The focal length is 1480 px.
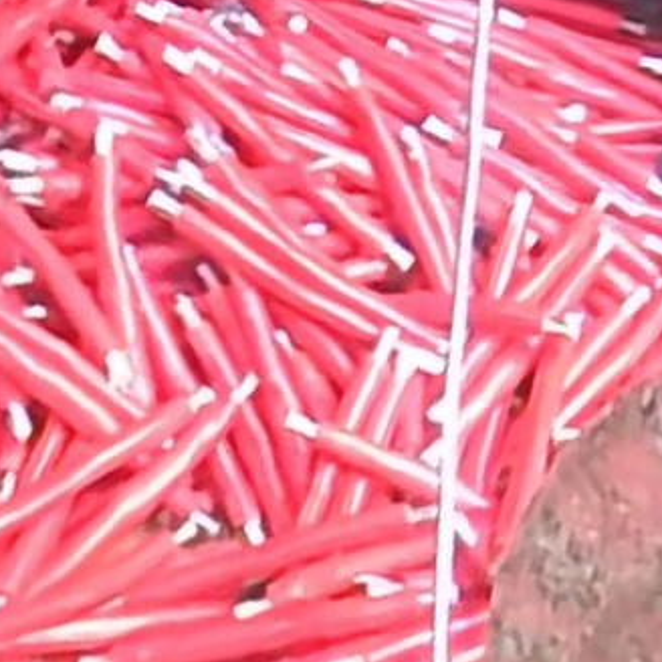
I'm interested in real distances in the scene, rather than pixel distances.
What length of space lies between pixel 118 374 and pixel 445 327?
0.194ft

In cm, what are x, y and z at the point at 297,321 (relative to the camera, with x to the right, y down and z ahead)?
(-0.6, -0.2, 26.6)

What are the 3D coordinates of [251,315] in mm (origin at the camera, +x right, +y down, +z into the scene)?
(-14, -3, 263)

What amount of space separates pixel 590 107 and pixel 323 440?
0.104m

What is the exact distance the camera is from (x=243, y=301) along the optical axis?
26.3cm

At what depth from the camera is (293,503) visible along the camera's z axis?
0.258 metres

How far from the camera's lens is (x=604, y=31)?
316 mm

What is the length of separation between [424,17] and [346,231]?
5.4 centimetres

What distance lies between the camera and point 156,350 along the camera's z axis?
26.3 centimetres

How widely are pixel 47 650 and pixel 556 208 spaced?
123mm

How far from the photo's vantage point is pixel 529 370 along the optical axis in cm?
26.4

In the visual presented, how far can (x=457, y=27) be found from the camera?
302 mm

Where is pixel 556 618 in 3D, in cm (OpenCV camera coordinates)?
(2.7, 3.4, 17.8)

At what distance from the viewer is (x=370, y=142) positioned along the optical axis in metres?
0.283

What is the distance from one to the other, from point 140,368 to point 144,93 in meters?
0.056

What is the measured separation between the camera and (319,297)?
0.868 ft

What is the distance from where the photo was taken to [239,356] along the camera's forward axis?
0.873 feet

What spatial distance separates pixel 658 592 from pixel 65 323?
0.447 feet
